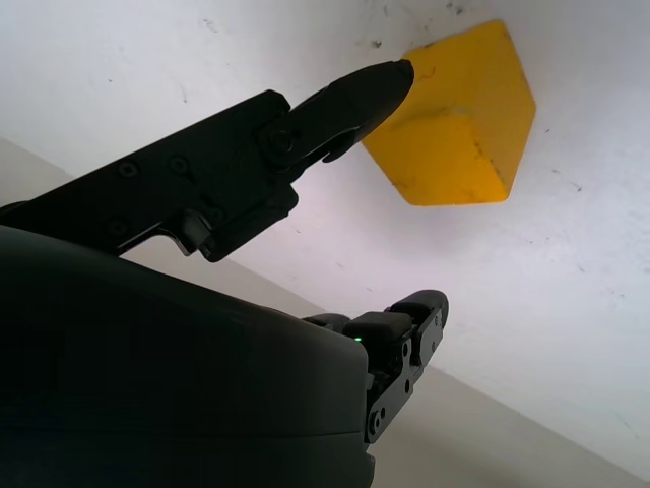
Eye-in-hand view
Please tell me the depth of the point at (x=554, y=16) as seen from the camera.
I'd say 5.5 inches.
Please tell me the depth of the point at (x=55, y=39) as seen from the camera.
I'd say 12.1 inches.
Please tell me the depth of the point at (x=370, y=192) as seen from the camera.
I'd say 11.5 inches.
